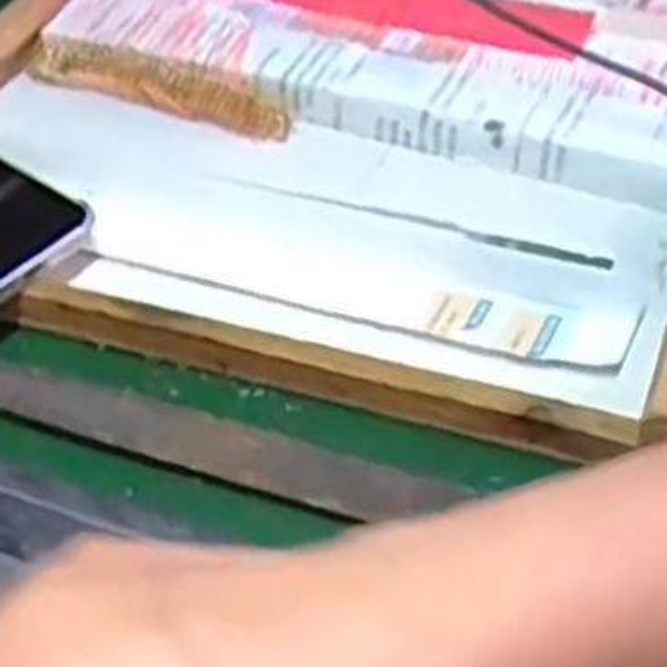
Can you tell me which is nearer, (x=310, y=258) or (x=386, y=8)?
(x=310, y=258)

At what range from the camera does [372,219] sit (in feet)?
1.517

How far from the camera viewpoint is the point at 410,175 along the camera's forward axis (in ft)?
1.764

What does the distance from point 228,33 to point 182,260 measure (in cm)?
14.6

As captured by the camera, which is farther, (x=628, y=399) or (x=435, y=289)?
(x=435, y=289)

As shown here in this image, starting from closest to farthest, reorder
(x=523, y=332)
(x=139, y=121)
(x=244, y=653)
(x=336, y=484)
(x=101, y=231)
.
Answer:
(x=244, y=653)
(x=336, y=484)
(x=523, y=332)
(x=101, y=231)
(x=139, y=121)

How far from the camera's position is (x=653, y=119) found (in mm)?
502

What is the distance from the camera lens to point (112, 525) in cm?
35.5

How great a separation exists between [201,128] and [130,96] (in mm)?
46

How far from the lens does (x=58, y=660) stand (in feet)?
0.633

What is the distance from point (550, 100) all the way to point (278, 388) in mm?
193

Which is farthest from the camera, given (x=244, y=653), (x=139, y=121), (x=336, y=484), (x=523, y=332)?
(x=139, y=121)

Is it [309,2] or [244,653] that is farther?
[309,2]

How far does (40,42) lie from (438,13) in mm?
206

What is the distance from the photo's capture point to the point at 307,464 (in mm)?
381

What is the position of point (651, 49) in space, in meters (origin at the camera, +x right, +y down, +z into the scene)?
(0.155, -0.138, 0.565)

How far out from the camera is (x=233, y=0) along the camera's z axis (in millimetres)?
607

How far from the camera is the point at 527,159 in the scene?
20.09 inches

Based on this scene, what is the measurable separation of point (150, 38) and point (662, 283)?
28.6 cm

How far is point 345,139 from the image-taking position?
1.785 feet

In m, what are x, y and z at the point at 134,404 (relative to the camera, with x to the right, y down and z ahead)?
(-0.071, 0.025, 0.412)

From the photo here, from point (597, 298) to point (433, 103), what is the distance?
0.461 ft

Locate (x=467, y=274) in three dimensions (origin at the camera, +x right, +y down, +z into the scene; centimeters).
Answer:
(5.2, -2.3, 44.7)
